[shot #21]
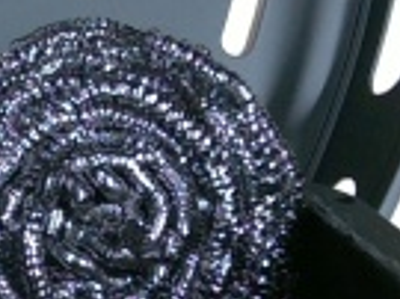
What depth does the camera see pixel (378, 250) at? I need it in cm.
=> about 8.3 centimeters
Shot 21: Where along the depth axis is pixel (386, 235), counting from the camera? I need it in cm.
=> about 8.9 centimeters
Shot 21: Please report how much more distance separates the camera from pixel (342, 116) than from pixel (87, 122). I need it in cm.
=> about 8.6 centimeters
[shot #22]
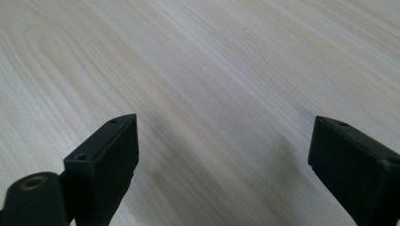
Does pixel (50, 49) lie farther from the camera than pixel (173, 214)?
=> yes
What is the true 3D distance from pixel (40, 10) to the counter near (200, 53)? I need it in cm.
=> about 10.7 centimeters
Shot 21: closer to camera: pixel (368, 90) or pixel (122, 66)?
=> pixel (122, 66)
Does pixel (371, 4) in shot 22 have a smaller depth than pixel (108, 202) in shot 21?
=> no
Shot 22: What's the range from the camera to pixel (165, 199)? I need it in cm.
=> about 11.1 centimeters
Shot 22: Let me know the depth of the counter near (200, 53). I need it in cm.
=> about 13.2 centimeters
